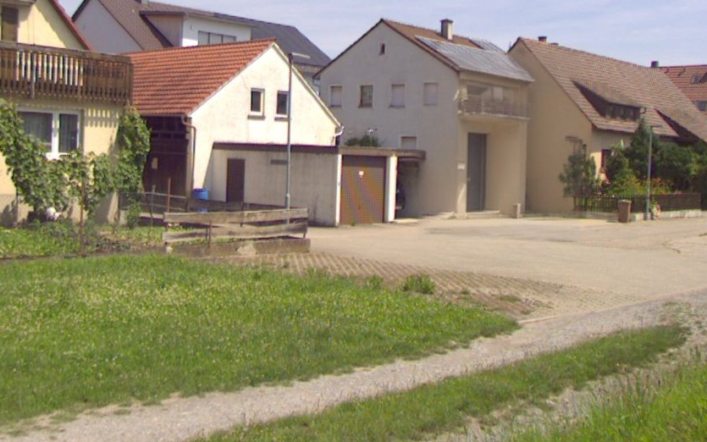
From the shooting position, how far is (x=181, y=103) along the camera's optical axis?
98.7 ft

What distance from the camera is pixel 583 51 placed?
6420cm

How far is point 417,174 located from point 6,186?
16.3m

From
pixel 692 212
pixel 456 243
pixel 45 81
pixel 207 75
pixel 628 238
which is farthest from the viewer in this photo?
pixel 692 212

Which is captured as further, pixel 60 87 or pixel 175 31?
pixel 175 31

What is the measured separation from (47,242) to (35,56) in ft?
21.6

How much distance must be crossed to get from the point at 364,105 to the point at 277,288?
35404 millimetres

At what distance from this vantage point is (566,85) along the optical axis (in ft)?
185

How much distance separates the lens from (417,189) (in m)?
32.3

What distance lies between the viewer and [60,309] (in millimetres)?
9055

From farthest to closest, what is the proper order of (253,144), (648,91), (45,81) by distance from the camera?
(648,91), (253,144), (45,81)

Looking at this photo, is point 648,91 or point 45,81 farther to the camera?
point 648,91

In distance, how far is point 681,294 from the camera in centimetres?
1427

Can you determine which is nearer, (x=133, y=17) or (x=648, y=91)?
(x=133, y=17)

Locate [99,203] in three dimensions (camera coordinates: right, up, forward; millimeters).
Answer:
(-7016, 442, 22583)

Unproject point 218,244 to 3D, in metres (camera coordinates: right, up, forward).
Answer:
(-2.68, -0.46, 16.56)

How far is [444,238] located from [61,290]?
15.0 meters

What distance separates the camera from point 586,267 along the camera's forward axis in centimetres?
1753

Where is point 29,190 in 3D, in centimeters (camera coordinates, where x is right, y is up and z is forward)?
(-789, 67, 1963)

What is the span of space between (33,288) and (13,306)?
3.95 ft

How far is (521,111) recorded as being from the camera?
48240 mm

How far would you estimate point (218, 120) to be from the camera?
1207 inches

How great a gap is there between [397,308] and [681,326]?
3.45 meters
